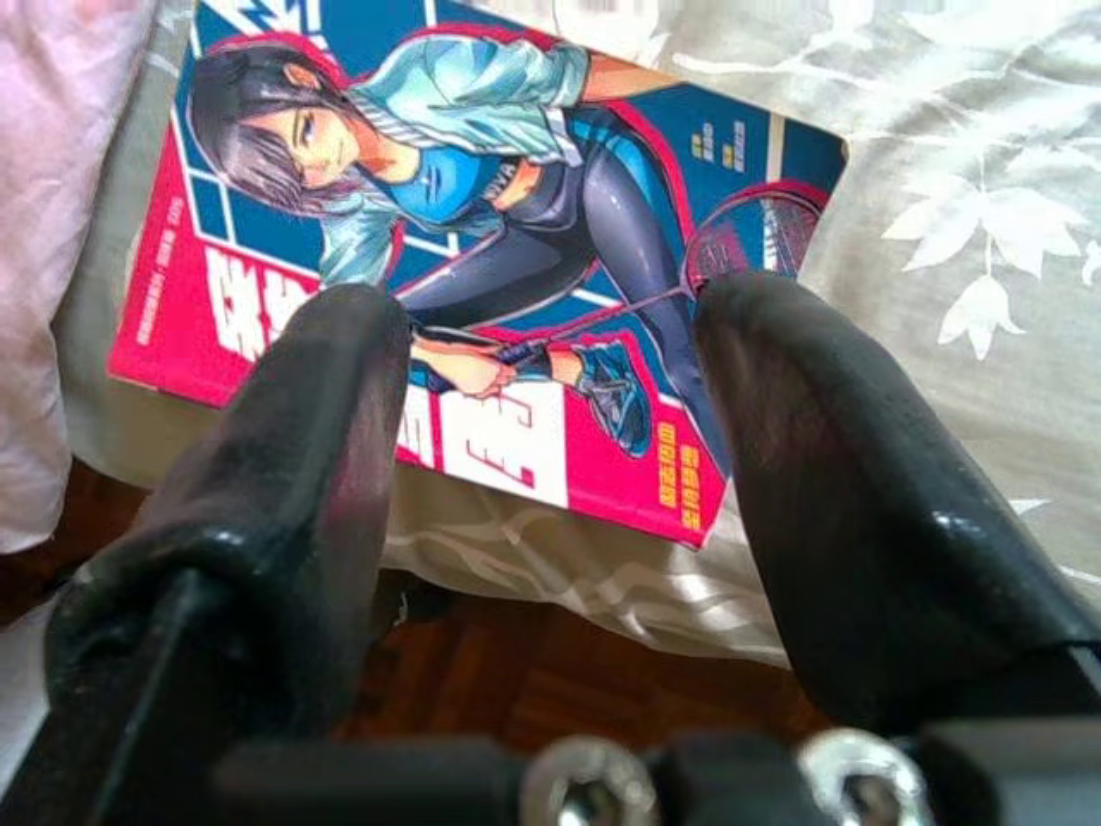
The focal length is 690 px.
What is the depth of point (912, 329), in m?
0.26
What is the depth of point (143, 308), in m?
0.22
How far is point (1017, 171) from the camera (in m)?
0.26
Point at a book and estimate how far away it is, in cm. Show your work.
Location: (544, 193)
Endpoints: (410, 461), (535, 32)
Apparent size = √((535 − 410)² + (461 − 32)²) = 447 px
Physical size ≈ 14.8 cm
Depth = focal length × physical size / apparent size = 690 × 14.8 / 447 = 22.8 cm
